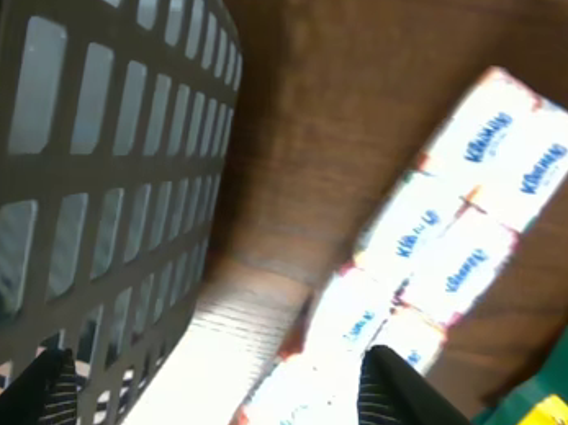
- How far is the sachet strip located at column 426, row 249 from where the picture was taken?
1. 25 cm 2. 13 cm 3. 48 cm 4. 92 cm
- 1
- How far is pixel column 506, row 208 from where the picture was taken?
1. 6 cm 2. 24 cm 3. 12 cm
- 2
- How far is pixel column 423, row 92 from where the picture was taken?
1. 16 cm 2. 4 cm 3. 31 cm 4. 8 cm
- 3
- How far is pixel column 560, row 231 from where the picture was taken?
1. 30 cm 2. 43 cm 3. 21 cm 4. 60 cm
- 1
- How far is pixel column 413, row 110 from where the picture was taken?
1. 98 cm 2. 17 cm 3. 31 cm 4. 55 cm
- 3
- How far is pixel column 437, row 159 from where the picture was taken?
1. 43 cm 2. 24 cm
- 2
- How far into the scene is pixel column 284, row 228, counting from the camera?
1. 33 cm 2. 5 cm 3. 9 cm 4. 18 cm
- 1
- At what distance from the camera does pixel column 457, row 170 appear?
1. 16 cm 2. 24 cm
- 2
